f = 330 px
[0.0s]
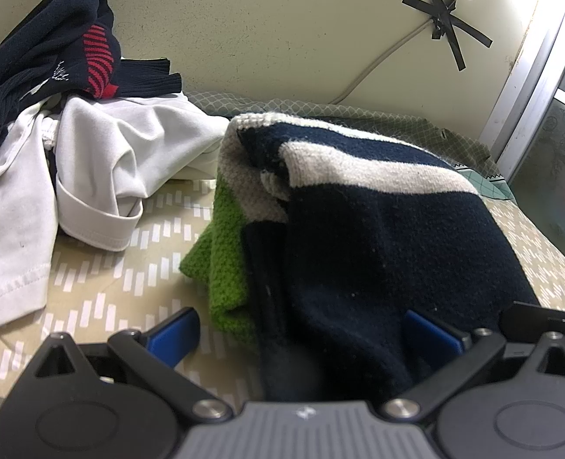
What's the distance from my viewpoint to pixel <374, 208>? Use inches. Around 5.5 inches
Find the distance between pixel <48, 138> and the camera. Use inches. Around 6.4 inches
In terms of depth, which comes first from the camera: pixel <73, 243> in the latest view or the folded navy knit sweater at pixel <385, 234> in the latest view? The folded navy knit sweater at pixel <385, 234> in the latest view
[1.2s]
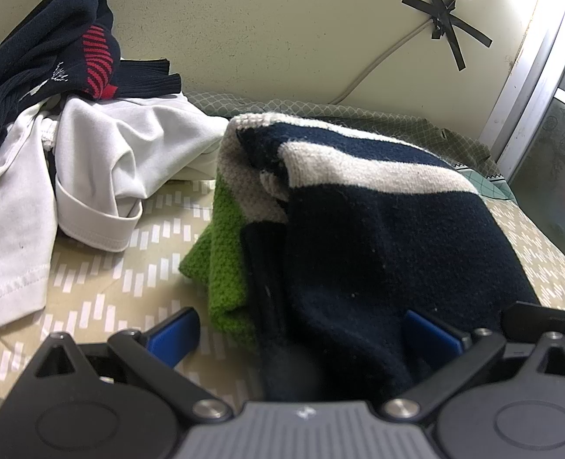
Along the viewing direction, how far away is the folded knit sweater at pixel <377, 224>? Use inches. Around 5.4 inches
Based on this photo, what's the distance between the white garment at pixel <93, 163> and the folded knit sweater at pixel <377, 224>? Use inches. Around 5.9 inches
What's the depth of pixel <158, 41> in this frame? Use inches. Around 13.5 inches
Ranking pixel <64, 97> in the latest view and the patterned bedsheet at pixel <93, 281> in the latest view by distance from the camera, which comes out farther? Pixel <64, 97> in the latest view
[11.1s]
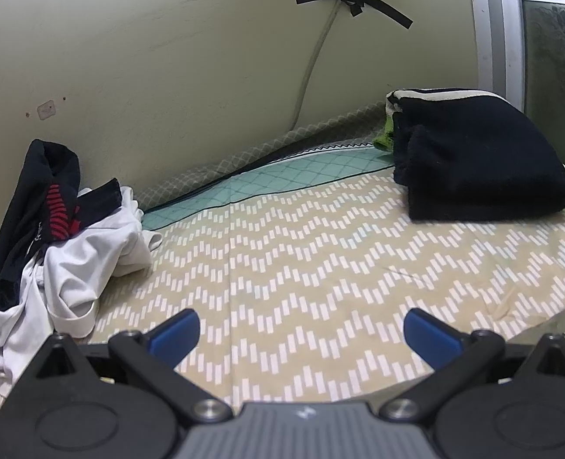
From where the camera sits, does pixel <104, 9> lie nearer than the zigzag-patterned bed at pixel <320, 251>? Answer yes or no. No
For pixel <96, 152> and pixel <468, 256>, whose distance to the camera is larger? Pixel <96, 152>
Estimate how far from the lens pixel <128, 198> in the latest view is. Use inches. Around 15.3 inches
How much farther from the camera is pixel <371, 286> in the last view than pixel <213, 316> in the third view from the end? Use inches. 4.1 inches
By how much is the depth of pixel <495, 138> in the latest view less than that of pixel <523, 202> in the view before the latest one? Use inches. 10.1 inches
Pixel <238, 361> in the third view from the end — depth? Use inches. Around 5.8 inches
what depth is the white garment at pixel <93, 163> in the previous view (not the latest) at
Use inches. Around 6.1 inches
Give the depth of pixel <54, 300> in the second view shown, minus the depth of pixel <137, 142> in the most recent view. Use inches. -13.0 inches
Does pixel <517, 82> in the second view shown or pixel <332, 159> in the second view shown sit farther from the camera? Pixel <517, 82> in the second view shown
